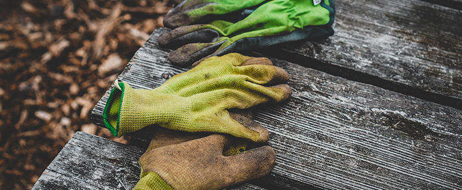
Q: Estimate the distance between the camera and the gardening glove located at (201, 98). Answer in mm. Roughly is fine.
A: 366
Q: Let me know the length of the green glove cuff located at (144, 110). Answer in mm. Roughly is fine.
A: 98
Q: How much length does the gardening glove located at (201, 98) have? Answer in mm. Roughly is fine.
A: 237
